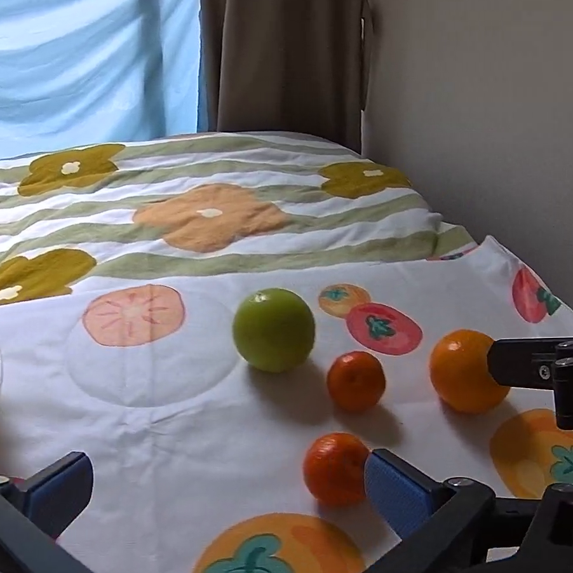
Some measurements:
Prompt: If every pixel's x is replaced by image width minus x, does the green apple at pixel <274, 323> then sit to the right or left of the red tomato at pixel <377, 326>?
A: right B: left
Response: A: right

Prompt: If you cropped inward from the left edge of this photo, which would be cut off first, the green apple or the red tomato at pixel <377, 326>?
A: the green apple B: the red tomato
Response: A: the green apple

